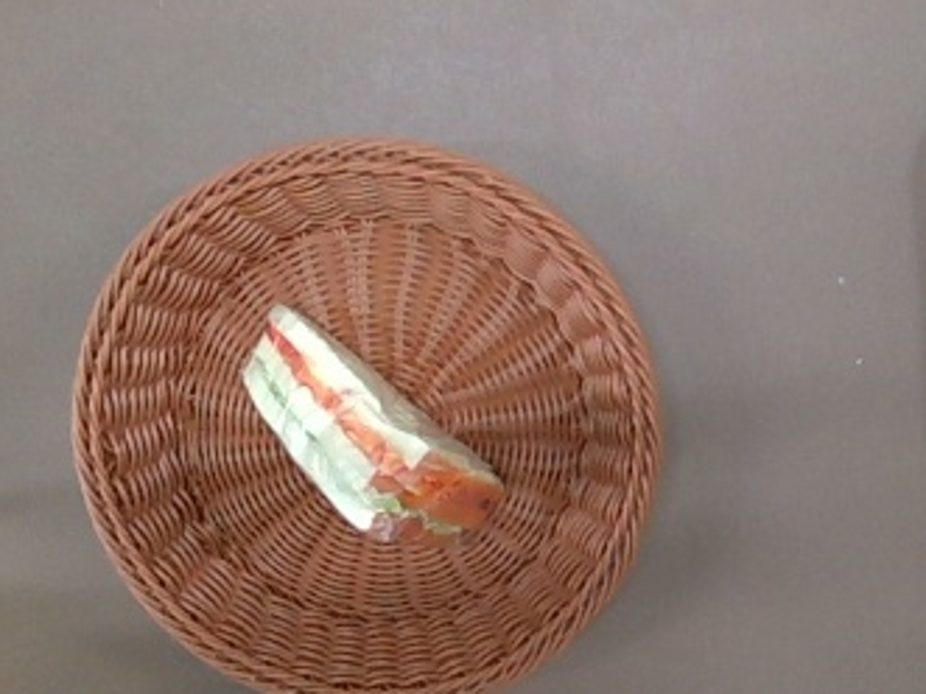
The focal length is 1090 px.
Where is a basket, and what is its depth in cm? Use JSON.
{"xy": [191, 549], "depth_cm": 59.1}
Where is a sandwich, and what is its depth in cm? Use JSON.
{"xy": [367, 429], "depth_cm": 49.0}
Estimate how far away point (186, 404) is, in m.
0.584
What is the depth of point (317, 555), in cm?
60.5
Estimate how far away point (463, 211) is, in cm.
54.3
